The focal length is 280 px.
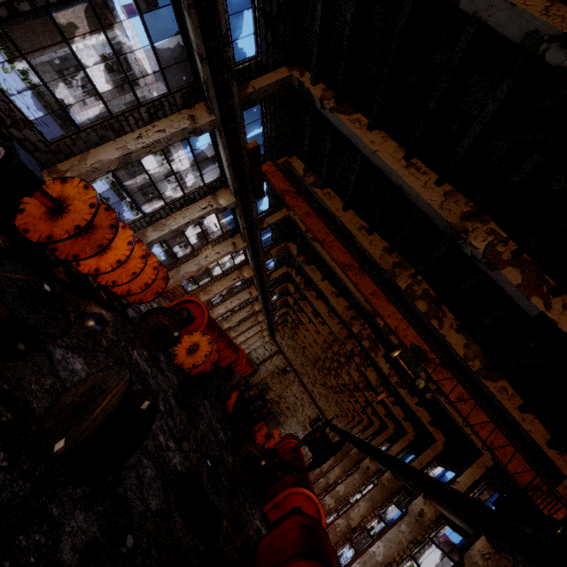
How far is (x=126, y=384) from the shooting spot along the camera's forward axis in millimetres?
4324

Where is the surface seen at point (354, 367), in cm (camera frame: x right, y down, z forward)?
(717, 841, 2848)

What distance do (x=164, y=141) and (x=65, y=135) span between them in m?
2.87

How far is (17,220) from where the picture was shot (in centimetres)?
677

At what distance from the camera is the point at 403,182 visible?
908 cm

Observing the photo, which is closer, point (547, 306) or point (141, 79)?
point (547, 306)

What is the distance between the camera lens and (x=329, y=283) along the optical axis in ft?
72.9

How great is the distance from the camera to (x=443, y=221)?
8539mm

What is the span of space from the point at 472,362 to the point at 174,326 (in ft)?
38.6

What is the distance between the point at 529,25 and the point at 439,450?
20.6m

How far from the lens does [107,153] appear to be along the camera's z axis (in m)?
9.46

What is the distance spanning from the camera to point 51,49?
20344 mm

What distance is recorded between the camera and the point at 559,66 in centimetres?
476

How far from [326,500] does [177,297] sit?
18.4 m

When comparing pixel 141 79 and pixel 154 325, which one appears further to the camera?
pixel 141 79

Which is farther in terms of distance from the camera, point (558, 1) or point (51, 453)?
point (558, 1)

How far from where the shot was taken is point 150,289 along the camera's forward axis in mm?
10938

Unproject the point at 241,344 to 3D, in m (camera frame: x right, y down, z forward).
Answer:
(-6.36, 9.17, 42.84)

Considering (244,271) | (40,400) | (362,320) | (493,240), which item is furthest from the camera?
(244,271)

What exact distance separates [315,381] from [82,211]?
43.3m

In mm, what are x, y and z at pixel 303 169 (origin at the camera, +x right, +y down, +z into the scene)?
(1035, -5914, 14727)

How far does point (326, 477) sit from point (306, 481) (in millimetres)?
12269

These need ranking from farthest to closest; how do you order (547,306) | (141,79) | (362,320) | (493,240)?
(141,79), (362,320), (493,240), (547,306)
